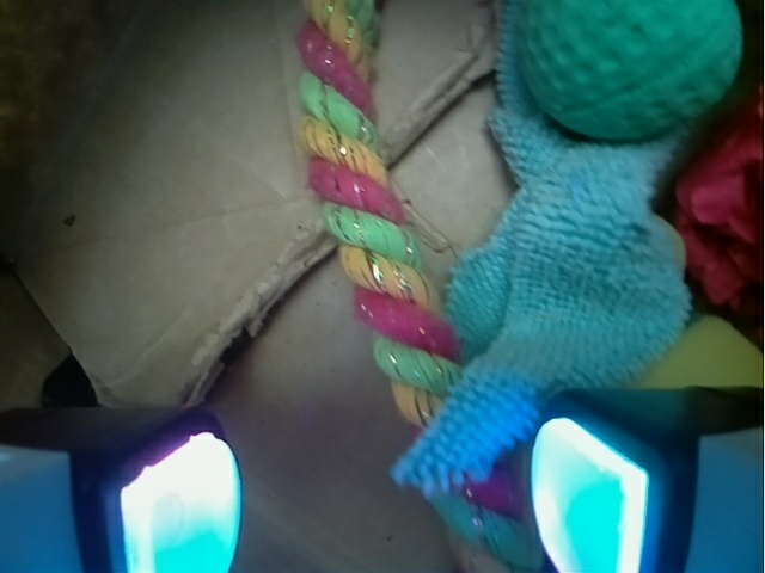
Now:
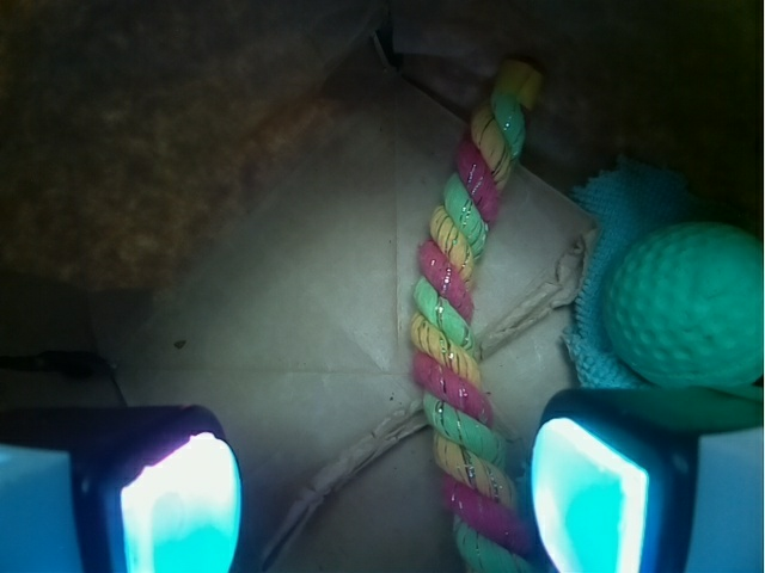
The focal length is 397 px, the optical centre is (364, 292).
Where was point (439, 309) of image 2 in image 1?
[323, 98]
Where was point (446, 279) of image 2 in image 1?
[327, 60]
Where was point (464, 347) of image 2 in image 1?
[362, 141]
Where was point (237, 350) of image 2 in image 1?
[126, 210]
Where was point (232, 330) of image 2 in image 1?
[116, 189]
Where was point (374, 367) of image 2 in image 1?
[278, 197]
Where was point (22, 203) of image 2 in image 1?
out of view
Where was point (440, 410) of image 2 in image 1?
[337, 213]
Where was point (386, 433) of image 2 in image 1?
[293, 261]
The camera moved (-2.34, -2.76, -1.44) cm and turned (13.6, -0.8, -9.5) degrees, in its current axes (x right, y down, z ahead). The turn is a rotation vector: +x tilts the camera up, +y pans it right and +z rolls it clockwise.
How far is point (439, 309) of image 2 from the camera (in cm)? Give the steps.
Same point in image 1: (323, 98)
Lens distortion: small
Corrected for the turn = (323, 98) rotated by (-13.6, 0.8, 9.5) degrees = (354, 201)
Shift in y = 201 - 309 = -108 px
Pixels from centre = 201 - 292 = -91 px
Depth = (focal length * move down - pixels from centre * move ahead) / shift = (397 * (-2.76) - (-91) * (-1.44)) / (-108) = (-1095.72 - 131.04) / (-108) = -1226.76 / (-108) = 11.4 cm
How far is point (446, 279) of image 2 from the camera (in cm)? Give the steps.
Same point in image 1: (327, 60)
Lens distortion: small
Corrected for the turn = (327, 60) rotated by (-13.6, 0.8, 9.5) degrees = (364, 171)
Shift in y = 171 - 279 = -108 px
Pixels from centre = 171 - 292 = -121 px
Depth = (focal length * move down - pixels from centre * move ahead) / shift = (397 * (-2.76) - (-121) * (-1.44)) / (-108) = (-1095.72 - 174.24) / (-108) = -1269.96 / (-108) = 11.8 cm
